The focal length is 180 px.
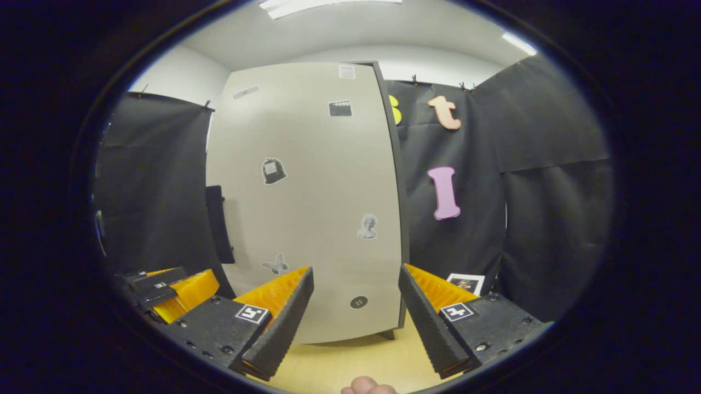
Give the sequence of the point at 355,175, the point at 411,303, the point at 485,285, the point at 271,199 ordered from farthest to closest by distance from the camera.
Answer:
the point at 485,285 > the point at 355,175 > the point at 271,199 > the point at 411,303

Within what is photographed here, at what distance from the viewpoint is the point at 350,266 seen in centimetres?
31.0

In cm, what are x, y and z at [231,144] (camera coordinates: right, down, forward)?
(-19.2, -10.2, 22.0)

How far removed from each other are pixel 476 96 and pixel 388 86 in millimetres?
670

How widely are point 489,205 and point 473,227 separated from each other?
0.183 m

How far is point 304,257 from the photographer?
10.87 inches

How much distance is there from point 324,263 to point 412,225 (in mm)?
586

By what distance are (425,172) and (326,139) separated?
66.7cm

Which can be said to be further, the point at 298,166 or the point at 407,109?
the point at 407,109

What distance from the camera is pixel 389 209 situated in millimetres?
334

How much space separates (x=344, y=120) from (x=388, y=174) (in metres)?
0.145

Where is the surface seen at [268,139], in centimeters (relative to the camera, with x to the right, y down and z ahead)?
(-13.5, -11.4, 24.6)

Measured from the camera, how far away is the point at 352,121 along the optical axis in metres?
0.306

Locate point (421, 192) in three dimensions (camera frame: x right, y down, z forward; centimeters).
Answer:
(33.3, -4.5, 79.5)

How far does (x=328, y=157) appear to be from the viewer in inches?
11.45

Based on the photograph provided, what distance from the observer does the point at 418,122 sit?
856 millimetres

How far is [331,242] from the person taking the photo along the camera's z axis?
0.295 meters

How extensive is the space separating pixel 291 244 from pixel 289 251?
0.043 feet

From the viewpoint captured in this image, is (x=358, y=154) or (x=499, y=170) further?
(x=499, y=170)

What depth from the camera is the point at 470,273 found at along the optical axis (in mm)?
747

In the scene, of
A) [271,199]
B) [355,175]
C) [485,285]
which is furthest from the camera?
[485,285]

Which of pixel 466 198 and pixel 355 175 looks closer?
pixel 355 175

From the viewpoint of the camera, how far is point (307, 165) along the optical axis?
277mm
